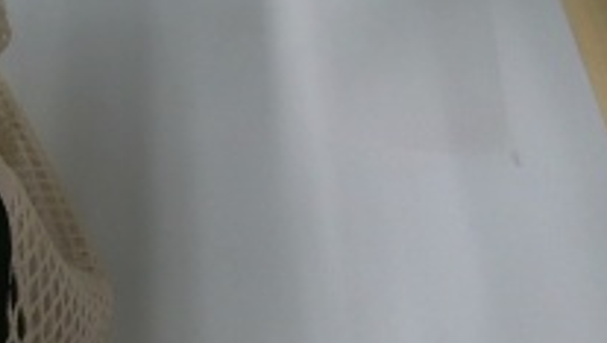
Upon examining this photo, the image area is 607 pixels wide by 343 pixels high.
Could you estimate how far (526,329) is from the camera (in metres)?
0.215

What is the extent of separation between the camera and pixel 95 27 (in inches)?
10.98

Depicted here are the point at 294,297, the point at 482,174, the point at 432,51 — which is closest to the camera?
the point at 294,297

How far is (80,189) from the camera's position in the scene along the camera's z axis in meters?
0.242

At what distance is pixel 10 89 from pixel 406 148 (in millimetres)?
164

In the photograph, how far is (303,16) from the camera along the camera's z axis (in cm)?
27.9

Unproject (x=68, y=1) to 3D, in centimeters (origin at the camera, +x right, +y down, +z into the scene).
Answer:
(-10.6, -7.7, 28.6)

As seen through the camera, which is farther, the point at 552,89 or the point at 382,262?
the point at 552,89

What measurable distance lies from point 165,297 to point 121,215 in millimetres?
37

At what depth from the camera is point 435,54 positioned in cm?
26.8

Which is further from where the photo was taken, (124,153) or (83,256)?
(124,153)

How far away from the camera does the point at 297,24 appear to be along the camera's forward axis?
0.277 metres

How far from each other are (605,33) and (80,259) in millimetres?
238

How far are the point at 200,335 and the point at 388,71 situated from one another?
0.129m

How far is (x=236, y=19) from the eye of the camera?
28.0cm

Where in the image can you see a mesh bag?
(21,335)

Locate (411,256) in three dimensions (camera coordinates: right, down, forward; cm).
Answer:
(3.8, 3.0, 22.8)

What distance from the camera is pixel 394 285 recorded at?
223mm
